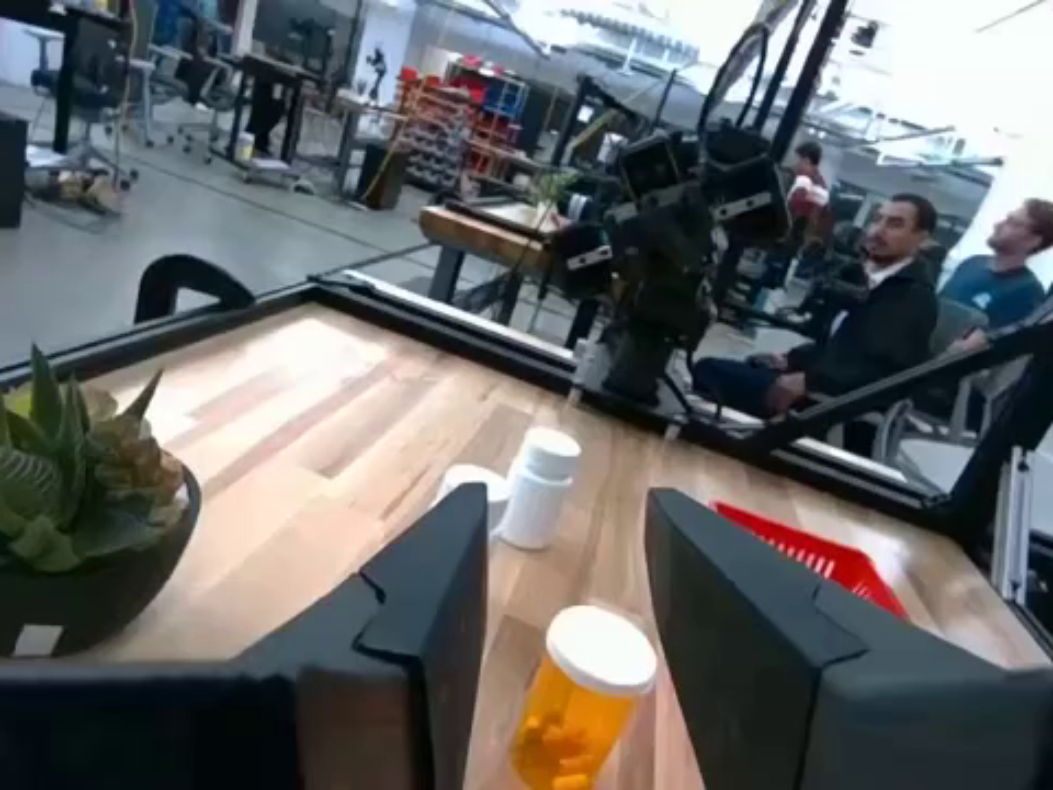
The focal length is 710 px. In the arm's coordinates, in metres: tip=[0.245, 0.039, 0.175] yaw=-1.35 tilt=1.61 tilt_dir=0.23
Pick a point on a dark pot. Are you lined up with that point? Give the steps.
Dark pot: pixel (64, 602)
Going straight down, the gripper lands: below the picture
Offset right in the picture ≈ -0.133 m
Offset up in the picture ≈ 0.117 m
Picture right, in the arm's axes = (cos(yaw), sin(yaw)) = (cos(-1.35), sin(-1.35)) = (0.219, -0.976)
Picture up, in the arm's axes = (-sin(yaw), cos(yaw)) = (0.976, 0.219)
Move = offset right · picture right + offset up · picture up = -0.133 · (0.219, -0.976) + 0.117 · (0.976, 0.219) = (0.085, 0.155) m
Target = tip + move = (0.245, 0.039) + (0.085, 0.155) = (0.330, 0.194) m
Distance to move = √(0.085² + 0.155²) = 0.177 m
Lined up (within 0.02 m)? 0.177 ≥ 0.02, so no
